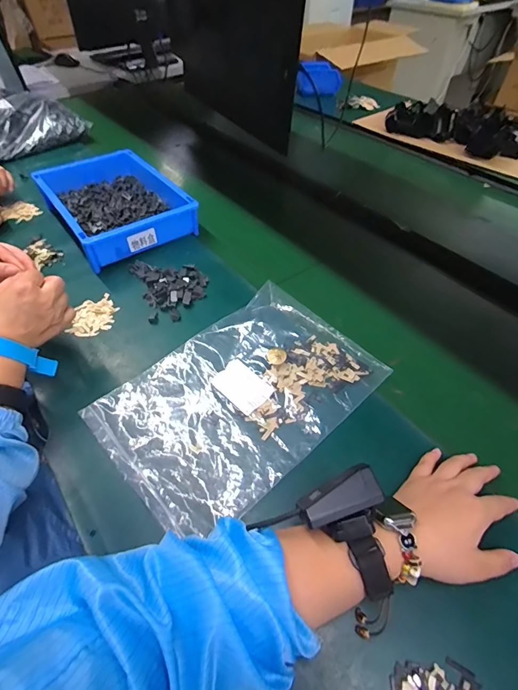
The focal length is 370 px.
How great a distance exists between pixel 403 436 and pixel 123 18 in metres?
1.813

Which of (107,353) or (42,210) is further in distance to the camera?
(42,210)

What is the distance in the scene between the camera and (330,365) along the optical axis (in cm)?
49.4

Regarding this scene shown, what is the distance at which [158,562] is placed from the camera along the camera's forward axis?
28.0 centimetres

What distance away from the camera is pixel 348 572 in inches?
11.50

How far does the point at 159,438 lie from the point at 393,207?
756mm

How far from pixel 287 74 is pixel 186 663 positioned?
0.943m

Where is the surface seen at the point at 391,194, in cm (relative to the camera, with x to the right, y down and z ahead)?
(31.5, -35.8, 88.6)

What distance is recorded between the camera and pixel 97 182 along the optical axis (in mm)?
818

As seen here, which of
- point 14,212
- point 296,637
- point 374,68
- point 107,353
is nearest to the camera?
point 296,637

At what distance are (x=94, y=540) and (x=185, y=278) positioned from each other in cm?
38.6

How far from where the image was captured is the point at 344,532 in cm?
30.0

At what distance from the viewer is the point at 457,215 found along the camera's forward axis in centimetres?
81.8

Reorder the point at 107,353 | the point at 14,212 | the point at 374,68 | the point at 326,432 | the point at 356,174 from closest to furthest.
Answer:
the point at 326,432 < the point at 107,353 < the point at 14,212 < the point at 356,174 < the point at 374,68

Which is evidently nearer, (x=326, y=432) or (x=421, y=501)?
(x=421, y=501)

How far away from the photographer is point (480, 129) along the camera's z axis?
91.3 centimetres

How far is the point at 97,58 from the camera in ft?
5.161

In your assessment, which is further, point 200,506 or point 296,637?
point 200,506

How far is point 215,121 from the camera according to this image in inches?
59.38

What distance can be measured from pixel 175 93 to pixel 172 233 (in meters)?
1.127

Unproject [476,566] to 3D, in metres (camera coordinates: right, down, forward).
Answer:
(0.181, 0.184, 0.310)

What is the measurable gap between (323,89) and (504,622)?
1.476 m

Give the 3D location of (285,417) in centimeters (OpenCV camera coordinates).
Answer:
(3.2, 8.7, 44.8)
